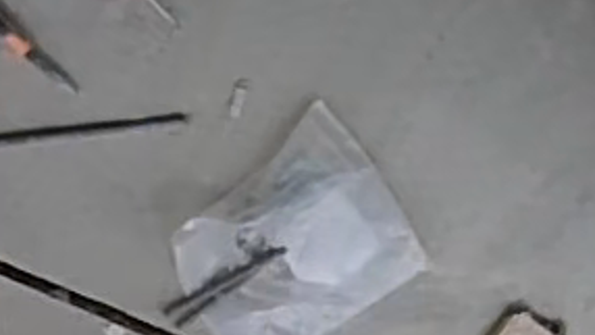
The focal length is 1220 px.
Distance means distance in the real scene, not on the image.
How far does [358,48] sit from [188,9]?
153 mm

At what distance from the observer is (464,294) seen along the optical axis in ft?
3.58

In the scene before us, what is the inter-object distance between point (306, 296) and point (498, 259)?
0.18 metres

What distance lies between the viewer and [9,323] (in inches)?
39.07

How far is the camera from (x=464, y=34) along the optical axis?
3.518 feet

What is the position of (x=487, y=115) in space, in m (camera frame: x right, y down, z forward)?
(0.169, -0.046, 1.086)

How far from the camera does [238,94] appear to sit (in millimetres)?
1038

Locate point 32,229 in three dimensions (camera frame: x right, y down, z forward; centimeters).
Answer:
(-22.1, 5.2, 101.0)

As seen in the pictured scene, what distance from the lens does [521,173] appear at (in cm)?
109.6

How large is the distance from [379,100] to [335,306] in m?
0.18

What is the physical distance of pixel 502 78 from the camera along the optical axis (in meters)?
1.08

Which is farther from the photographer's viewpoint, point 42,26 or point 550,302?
point 550,302

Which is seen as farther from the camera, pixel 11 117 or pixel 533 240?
pixel 533 240

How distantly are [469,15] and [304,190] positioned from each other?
21.3 centimetres

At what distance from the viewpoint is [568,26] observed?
108.3 centimetres

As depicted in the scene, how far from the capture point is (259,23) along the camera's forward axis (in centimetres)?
103.4

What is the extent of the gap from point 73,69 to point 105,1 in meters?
0.06

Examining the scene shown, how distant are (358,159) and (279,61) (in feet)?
0.35

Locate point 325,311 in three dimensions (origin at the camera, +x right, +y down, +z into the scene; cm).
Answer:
(2.4, 12.4, 104.9)

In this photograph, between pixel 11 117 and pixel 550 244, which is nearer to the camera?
pixel 11 117

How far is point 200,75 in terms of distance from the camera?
102.7cm
